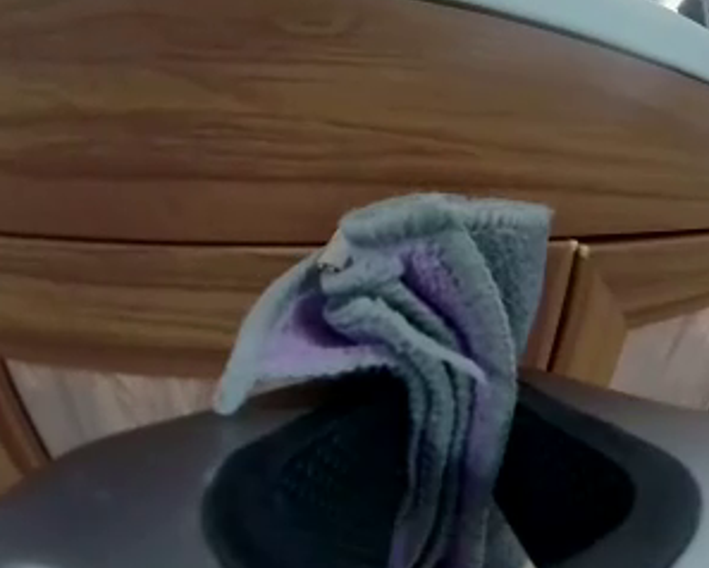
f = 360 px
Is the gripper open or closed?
The gripper appears to be closed on the item it is holding.

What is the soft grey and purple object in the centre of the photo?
A cloth or towel.

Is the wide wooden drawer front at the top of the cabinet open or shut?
It appears shut.

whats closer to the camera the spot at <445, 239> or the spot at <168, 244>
spot at <445, 239>

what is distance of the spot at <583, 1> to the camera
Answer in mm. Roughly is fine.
77

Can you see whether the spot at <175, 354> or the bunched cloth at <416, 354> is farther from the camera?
spot at <175, 354>

